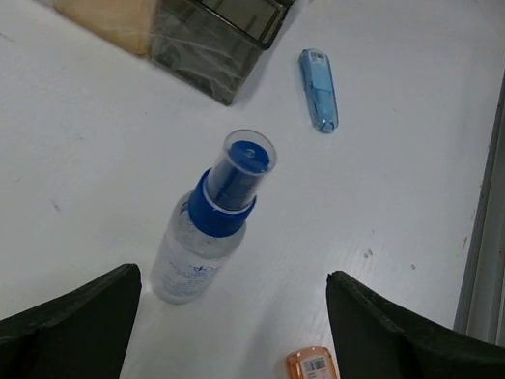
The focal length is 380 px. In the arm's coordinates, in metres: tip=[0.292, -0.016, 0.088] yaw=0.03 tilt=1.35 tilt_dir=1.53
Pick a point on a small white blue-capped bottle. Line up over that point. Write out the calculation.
Small white blue-capped bottle: at (204, 237)
Where the gripper would land: (194, 322)
Gap right in the image ≈ -0.014 m (measured in the arm's xy plane; from this camera angle, the point appears right of the landing spot)
Gap up in the image ≈ 0.011 m
Image right, in the arm's axes = (cos(yaw), sin(yaw)) = (cos(0.03), sin(0.03)) = (1.000, 0.030)
Image up, in the arm's axes = (-sin(yaw), cos(yaw)) = (-0.030, 1.000)
Move = gap right · image right + gap up · image up = -0.014 · (1.000, 0.030) + 0.011 · (-0.030, 1.000) = (-0.014, 0.011) m
Target = tip + move = (0.292, -0.016) + (-0.014, 0.011) = (0.278, -0.005) m
Distance to move = √((-0.014)² + 0.011²) = 0.018 m
Lined up before moving (within 0.02 m)? 0.018 < 0.02, so yes
